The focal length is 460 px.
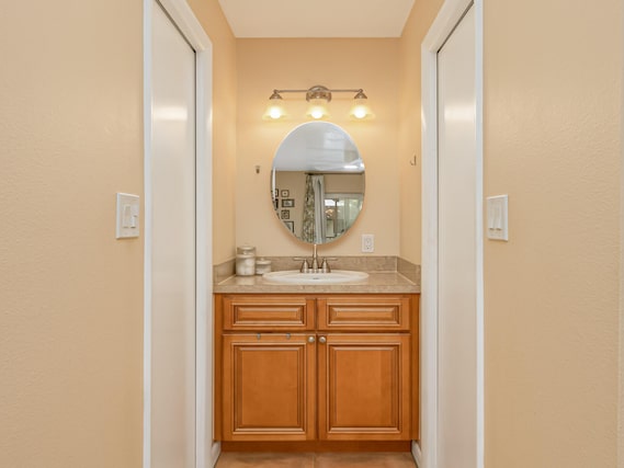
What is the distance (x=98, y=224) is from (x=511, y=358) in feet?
3.45

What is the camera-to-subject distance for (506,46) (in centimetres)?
116

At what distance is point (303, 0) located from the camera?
2.36 metres

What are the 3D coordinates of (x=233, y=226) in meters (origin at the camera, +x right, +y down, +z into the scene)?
(-0.48, -0.05, 2.78)

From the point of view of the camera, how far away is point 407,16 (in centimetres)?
253

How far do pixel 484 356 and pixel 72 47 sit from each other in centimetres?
129

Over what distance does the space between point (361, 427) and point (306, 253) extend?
105 cm

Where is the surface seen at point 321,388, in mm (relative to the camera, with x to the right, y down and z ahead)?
(50, 782, 2314)

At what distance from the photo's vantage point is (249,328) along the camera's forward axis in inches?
90.6

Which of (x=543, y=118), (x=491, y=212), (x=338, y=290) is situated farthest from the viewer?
(x=338, y=290)

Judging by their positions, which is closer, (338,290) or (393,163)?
(338,290)

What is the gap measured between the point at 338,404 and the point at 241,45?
219 cm

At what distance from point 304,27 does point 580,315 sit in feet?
7.83

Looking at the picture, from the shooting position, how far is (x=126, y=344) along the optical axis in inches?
49.4

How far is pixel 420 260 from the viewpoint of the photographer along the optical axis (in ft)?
7.25

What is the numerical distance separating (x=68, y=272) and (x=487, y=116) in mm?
1130

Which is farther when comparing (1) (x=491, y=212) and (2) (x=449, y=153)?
(2) (x=449, y=153)

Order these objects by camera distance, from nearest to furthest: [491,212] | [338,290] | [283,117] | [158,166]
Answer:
[491,212] < [158,166] < [338,290] < [283,117]

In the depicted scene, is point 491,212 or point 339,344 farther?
point 339,344

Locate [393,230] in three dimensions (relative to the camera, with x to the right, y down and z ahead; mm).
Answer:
(509, -20, 2866)

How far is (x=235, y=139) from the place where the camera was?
2817mm

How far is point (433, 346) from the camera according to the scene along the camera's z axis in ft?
6.89

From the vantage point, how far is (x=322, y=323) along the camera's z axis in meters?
2.30
